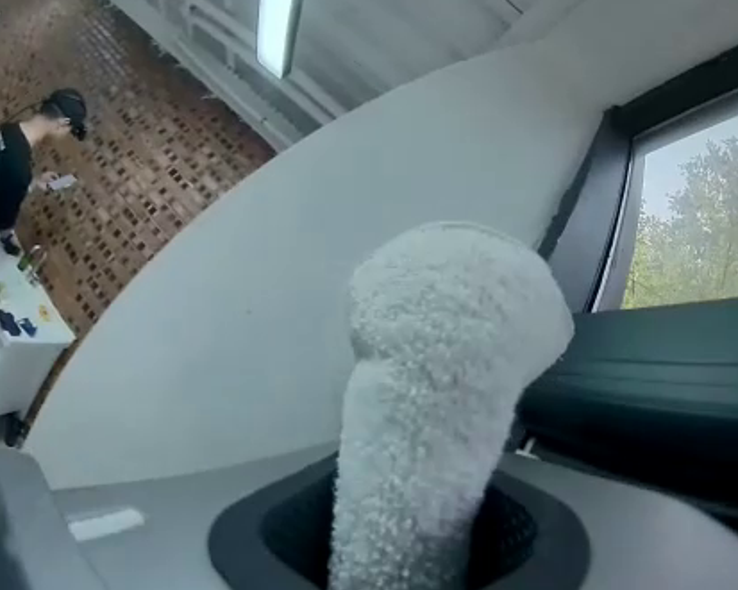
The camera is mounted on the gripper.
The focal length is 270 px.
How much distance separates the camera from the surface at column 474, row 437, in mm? 65
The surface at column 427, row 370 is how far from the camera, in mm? 70
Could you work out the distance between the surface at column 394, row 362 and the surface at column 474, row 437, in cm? 3.1
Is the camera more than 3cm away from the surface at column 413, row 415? yep
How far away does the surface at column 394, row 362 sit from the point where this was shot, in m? 0.074
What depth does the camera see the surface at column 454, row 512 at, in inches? 2.4
